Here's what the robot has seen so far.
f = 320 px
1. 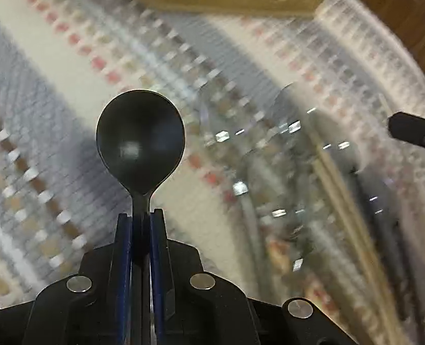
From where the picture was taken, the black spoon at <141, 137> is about 4.7 in away.
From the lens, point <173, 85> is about 6.9 in away.
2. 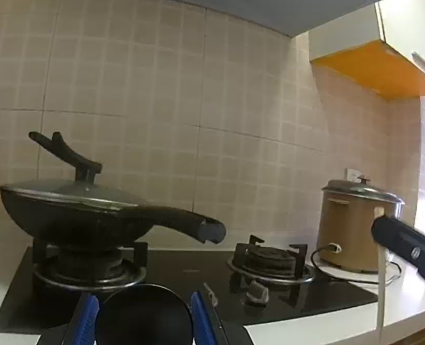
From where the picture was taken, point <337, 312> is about 20.1 in away.
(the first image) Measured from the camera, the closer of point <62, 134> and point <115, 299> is point <115, 299>.
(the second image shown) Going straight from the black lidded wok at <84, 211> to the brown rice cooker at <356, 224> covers 28.5 in.
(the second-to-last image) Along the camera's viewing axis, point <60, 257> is 4.7 in out.
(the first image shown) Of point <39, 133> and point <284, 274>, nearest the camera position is point <39, 133>.
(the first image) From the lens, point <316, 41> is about 10.2 in away.
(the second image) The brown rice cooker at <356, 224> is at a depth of 32.7 in.
